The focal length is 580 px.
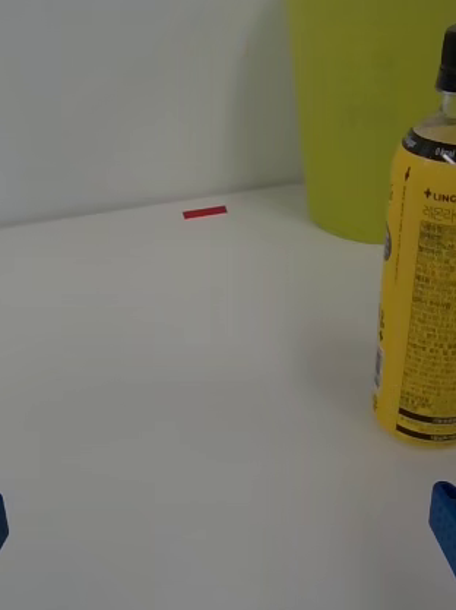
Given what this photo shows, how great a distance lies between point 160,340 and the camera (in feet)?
1.420

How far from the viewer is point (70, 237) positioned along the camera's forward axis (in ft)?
1.963

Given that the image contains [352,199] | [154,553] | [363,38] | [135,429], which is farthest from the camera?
[352,199]

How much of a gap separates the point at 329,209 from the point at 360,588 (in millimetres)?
357

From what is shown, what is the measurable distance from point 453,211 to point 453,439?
0.443 ft

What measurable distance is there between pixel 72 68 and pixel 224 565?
480 millimetres

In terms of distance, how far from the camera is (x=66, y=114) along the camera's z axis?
0.582 meters

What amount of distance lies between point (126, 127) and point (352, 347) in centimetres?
34.4

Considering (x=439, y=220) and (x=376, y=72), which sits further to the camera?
(x=376, y=72)

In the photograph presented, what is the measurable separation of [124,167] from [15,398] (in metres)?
0.311

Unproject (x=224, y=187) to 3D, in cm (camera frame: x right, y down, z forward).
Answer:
(-0.4, -12.9, 64.6)

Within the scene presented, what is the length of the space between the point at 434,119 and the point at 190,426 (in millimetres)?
215

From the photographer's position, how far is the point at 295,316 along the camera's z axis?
1.445 feet

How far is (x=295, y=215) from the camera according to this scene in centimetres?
58.7

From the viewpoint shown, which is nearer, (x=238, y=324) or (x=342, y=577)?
(x=342, y=577)

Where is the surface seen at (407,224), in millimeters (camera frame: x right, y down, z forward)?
(79, -35, 255)

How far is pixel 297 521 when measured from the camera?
281 mm

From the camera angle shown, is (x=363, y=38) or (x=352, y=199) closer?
(x=363, y=38)

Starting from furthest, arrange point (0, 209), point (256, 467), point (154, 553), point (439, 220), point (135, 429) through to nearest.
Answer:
point (0, 209) > point (135, 429) > point (256, 467) > point (154, 553) > point (439, 220)

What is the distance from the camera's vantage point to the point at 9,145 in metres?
0.591

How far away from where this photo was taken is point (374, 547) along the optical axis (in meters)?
0.263

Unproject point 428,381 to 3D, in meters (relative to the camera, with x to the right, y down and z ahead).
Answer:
(0.101, 0.039, 0.288)

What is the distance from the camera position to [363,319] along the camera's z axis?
1.403ft
